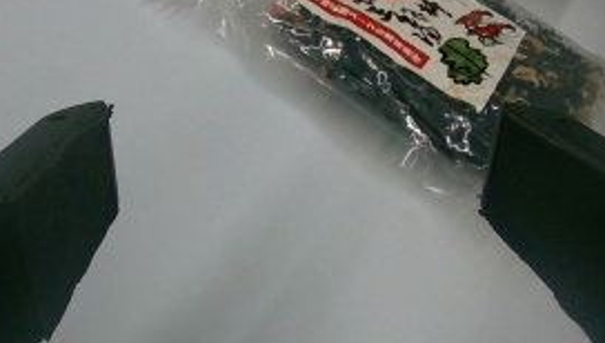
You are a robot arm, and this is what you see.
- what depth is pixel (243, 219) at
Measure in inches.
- Approx. 8.0 in.
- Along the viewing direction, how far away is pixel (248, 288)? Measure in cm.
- Approx. 18.7 cm.
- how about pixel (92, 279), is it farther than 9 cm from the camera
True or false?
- True.
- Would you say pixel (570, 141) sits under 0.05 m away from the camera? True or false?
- False.
